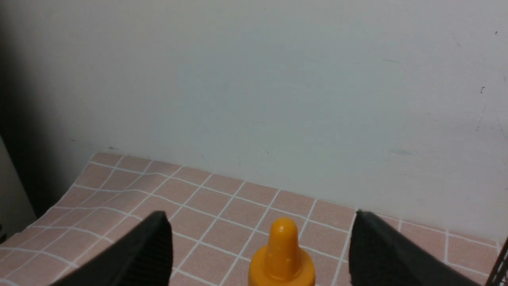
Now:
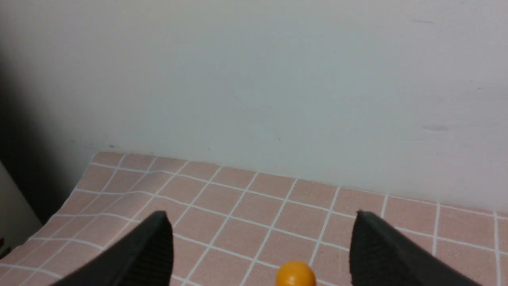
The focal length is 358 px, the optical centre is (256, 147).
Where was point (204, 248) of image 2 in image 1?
[194, 243]
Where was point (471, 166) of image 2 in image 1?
[428, 187]
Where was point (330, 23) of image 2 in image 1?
[319, 58]
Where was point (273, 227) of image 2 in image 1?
[256, 229]
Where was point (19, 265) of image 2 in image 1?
[22, 247]
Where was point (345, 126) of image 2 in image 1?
[326, 144]
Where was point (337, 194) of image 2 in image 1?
[314, 205]
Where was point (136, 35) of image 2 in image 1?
[151, 51]
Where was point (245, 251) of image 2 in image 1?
[230, 248]
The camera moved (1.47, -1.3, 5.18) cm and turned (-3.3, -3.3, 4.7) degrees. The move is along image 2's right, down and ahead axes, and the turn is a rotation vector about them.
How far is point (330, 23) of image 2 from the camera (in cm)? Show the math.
Match in image 1: (319, 58)
Lens distortion: small
With the camera's turn undone = (319, 58) rotated by (3.3, 3.3, -4.7) degrees = (333, 29)
Disparity in y = 29 - 23 = 6 px, too small to triangulate
Estimated depth ≈ 29.8 cm
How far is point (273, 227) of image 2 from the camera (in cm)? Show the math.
Match in image 1: (256, 229)
Lens distortion: small
With the camera's turn undone = (256, 229) rotated by (3.3, 3.3, -4.7) degrees = (282, 207)
Disparity in y = 207 - 227 = -20 px
Pixels from centre = 207 - 147 = 60 px
Depth = (focal length · move down - pixels from centre · move ahead) / disparity = (358 · (-1.3) - 60 · 5.18) / (-20) = (-465.4 - 310.8) / (-20) = -776.2 / (-20) = 38.8 cm
